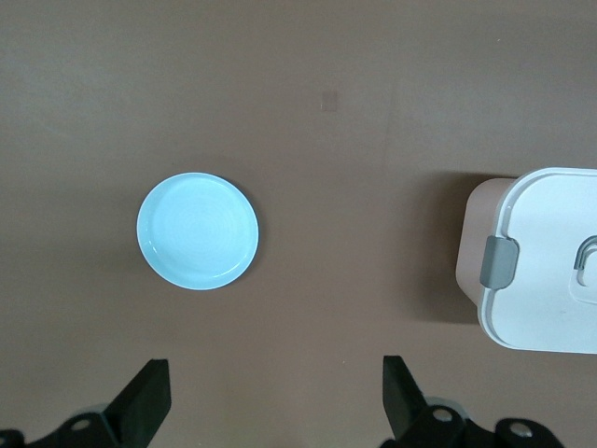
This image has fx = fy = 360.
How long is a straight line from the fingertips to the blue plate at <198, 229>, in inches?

17.2

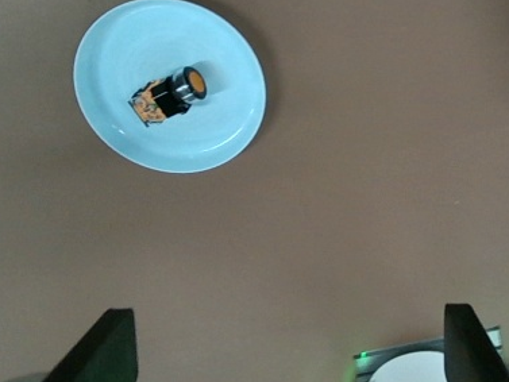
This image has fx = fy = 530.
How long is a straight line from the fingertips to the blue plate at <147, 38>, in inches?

15.7

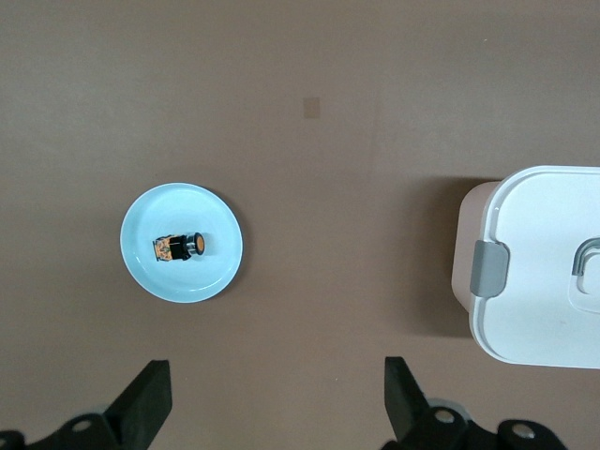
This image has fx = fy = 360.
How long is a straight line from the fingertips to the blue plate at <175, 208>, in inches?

17.3

